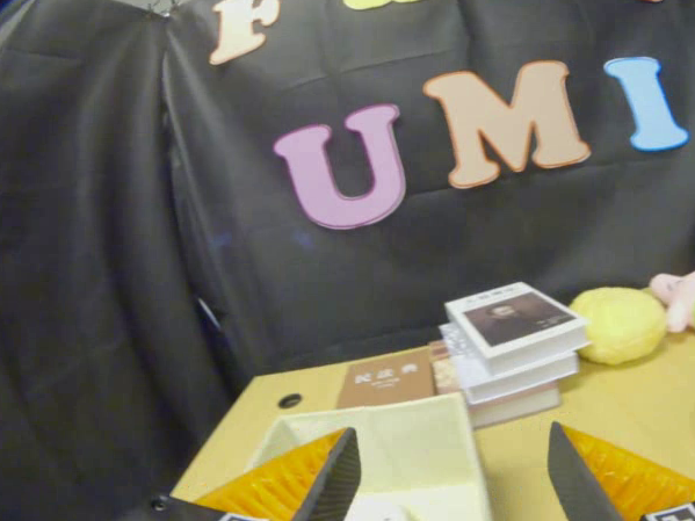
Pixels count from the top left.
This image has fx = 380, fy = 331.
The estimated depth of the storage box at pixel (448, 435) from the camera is 0.330 m.
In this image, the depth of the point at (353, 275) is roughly 1.019 m.
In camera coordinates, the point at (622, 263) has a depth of 0.841 m.
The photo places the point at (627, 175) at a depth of 0.799 m.
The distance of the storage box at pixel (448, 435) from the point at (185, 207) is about 1.037 m.
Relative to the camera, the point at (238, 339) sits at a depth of 1.114 m.
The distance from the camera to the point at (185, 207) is 1.083 m.
